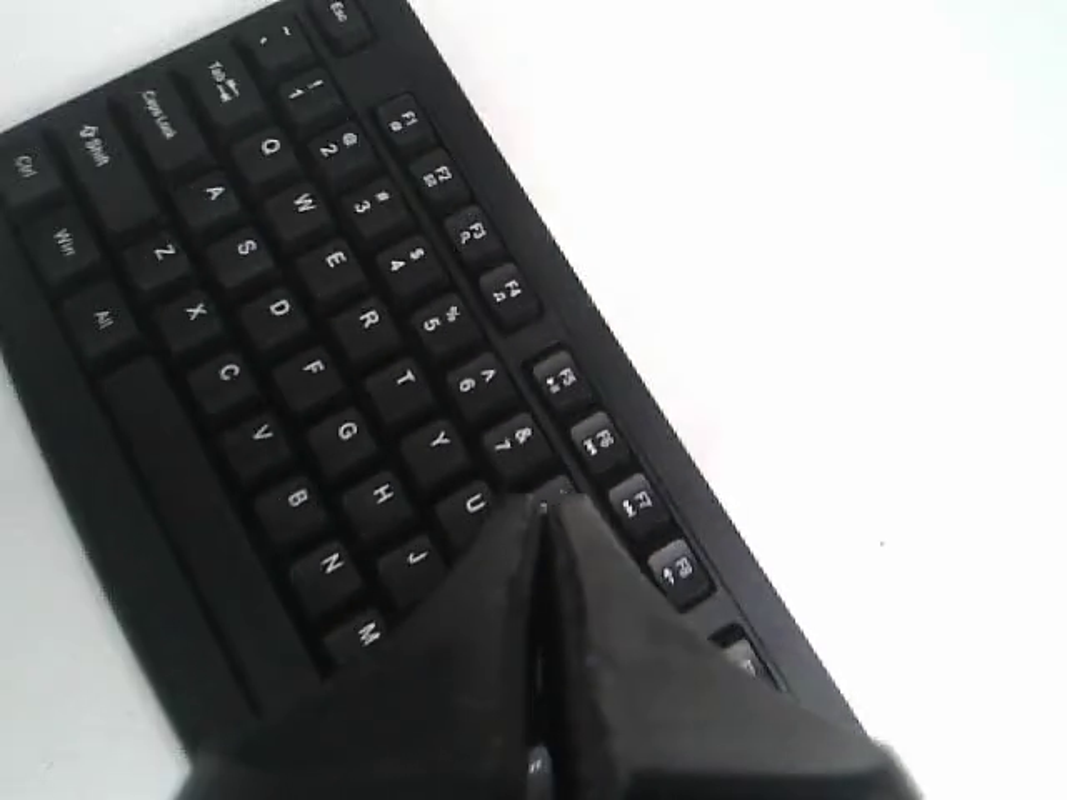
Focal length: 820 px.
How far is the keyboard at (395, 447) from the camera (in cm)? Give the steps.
Real span ≈ 14.4 cm
Opposite edges: (121, 620), (601, 319)
Apparent span = √((601 − 121)² + (620 − 319)²) = 567 px
Depth = focal length × real span / apparent span = 820 × 14.4 / 567 = 20.8 cm
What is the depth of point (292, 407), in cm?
21.2
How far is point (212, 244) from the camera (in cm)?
22.2
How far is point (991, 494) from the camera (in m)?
0.226
